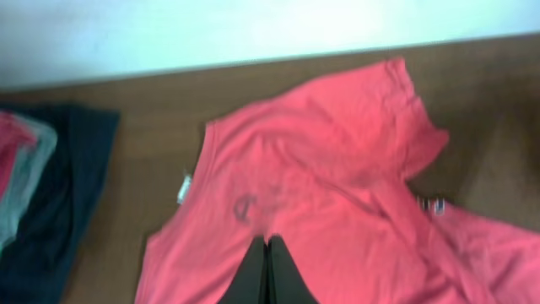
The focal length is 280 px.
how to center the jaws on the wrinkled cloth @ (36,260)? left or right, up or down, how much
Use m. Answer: 0.269 m left / 0.176 m down
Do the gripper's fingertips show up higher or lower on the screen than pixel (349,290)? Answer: Higher
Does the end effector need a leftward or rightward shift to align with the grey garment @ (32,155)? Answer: Left
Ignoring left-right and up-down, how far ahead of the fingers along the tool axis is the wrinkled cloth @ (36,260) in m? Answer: 0.154 m
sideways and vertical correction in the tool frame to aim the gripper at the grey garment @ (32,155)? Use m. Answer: 0.289 m left / 0.076 m down
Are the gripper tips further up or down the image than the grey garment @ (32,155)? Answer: Down
